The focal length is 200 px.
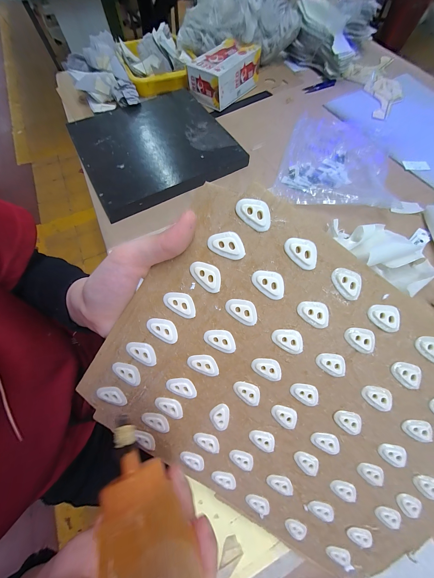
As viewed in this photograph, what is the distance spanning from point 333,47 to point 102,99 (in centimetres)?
57.8

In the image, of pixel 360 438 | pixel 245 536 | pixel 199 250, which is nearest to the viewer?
pixel 199 250

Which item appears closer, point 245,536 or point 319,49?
point 245,536

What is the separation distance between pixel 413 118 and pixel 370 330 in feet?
2.085

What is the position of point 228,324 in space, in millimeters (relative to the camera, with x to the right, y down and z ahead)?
(9, 27, 155)

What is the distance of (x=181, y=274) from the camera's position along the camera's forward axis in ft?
0.490

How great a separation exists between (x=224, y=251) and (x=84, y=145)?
1.631 ft

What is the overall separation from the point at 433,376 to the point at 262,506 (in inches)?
7.37

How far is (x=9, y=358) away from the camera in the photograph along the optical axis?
225mm

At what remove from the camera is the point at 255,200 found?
135 millimetres

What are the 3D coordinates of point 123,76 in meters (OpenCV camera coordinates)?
(-0.226, -0.510, 0.486)

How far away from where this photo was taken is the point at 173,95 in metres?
0.517

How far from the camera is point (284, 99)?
53.9cm

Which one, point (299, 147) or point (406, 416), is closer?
point (406, 416)

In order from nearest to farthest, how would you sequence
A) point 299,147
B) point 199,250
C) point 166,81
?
point 199,250 < point 299,147 < point 166,81

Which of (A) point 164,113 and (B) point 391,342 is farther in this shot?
(A) point 164,113

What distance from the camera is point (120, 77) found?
48.0cm

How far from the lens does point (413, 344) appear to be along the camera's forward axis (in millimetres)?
151

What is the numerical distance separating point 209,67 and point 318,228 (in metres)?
0.571

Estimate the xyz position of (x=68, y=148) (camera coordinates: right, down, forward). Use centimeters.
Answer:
(-103.6, -97.9, 141.2)

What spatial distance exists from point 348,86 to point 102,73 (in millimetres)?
625

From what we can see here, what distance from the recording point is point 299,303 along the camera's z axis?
0.149 metres

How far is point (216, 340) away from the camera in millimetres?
157
